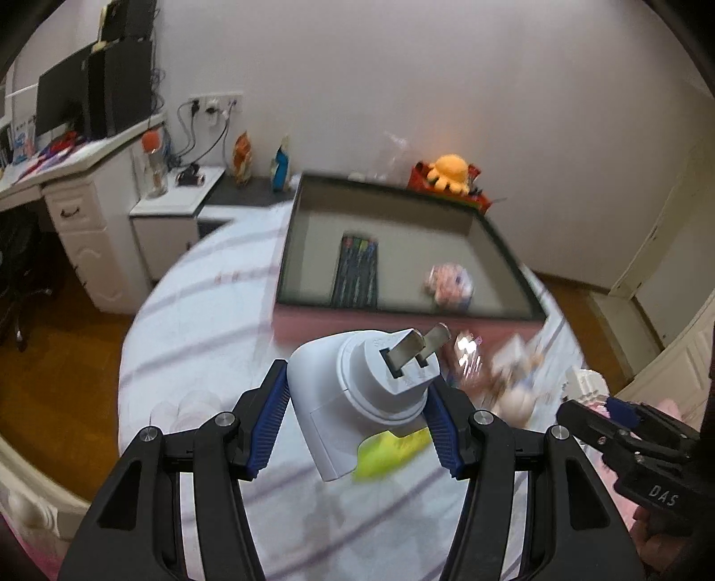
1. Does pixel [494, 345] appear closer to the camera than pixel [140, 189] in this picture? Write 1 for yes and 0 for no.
1
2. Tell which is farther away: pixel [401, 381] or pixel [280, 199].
Pixel [280, 199]
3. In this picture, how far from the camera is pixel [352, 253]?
305 mm
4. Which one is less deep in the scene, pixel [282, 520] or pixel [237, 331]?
Pixel [282, 520]
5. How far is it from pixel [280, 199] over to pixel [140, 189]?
586 mm
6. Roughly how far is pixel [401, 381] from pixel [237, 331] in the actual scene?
187 mm
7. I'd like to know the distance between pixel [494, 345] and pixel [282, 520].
257 mm
